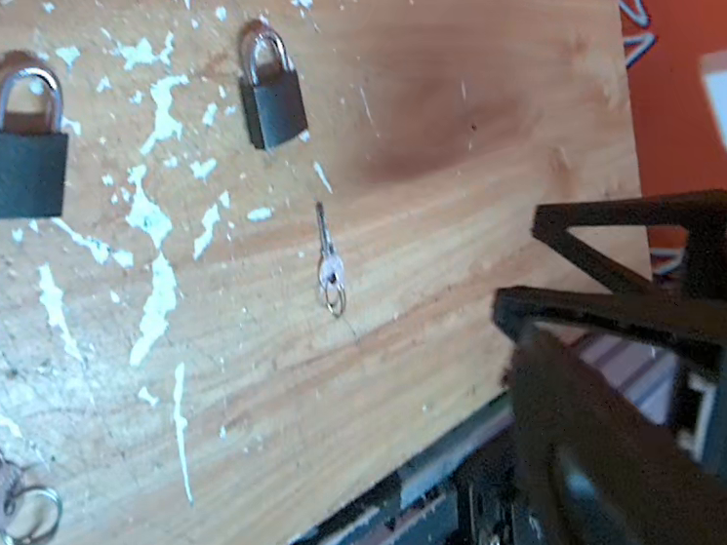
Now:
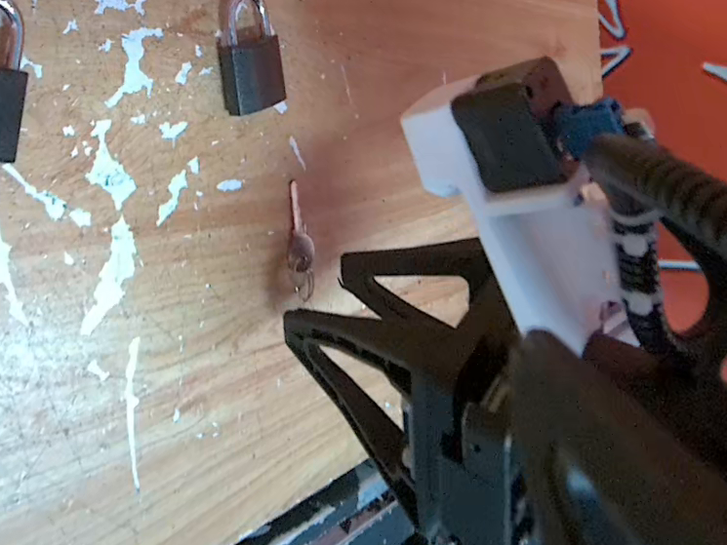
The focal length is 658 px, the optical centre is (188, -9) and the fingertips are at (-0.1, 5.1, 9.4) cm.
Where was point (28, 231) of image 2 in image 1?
[77, 275]
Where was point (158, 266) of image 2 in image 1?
[197, 296]
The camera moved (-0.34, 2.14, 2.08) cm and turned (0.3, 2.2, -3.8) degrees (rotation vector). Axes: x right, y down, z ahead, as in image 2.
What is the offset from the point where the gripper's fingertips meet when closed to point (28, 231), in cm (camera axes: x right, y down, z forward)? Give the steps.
In image 1: (77, 275)
Lens distortion: small, but non-square pixels can throw off triangulation
Depth by eye ≈ 22.7 cm
Right of the camera ≈ -5.5 cm
Down from the camera ≈ 7.8 cm
From the fingertips = (right, down, depth) − fingertips = (-5.5, 7.8, 22.7) − (-0.1, 5.1, 9.4) = (-5.4, 2.7, 13.3) cm
Between the fingers? no
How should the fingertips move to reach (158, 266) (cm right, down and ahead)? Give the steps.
In image 1: (197, 296)
Lens distortion: small, but non-square pixels can throw off triangulation
Depth by eye ≈ 26.2 cm
Right of the camera ≈ -1.2 cm
Down from the camera ≈ 10.3 cm
From the fingertips = (right, down, depth) − fingertips = (-1.2, 10.3, 26.2) − (-0.1, 5.1, 9.4) = (-1.1, 5.2, 16.8) cm
Between the fingers? no
